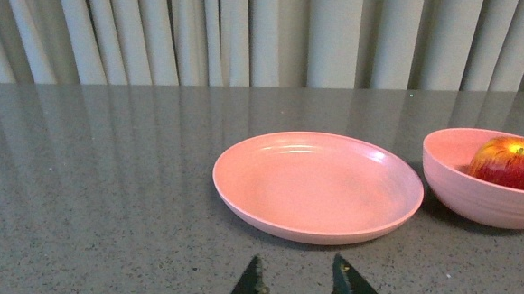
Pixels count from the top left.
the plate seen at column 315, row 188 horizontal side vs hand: Right.
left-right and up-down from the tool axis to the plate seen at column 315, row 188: 5 cm right, then 12 cm down.
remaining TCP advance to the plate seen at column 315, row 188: 24 cm.
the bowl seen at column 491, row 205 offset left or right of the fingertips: 17 cm right.
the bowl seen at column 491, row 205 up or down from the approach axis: Down.
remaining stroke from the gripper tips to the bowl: 16 cm.
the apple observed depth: 30 cm.
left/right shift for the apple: 20 cm right.
